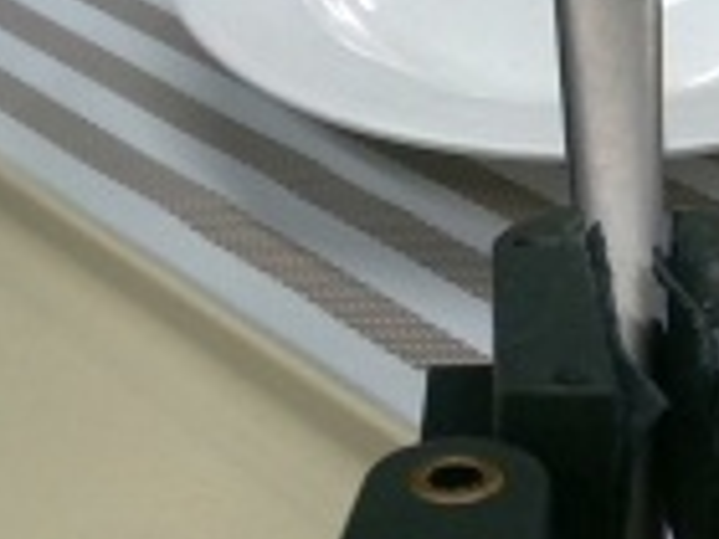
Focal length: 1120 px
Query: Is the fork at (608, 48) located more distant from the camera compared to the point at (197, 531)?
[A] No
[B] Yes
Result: A
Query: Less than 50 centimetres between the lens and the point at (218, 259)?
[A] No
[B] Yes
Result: B
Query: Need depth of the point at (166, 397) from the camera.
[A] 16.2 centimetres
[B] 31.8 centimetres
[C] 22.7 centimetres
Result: C
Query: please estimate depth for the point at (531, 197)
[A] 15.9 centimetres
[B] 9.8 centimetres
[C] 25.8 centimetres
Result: C
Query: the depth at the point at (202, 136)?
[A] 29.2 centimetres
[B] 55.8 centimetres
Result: A
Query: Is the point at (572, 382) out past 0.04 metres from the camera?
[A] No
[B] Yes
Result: B
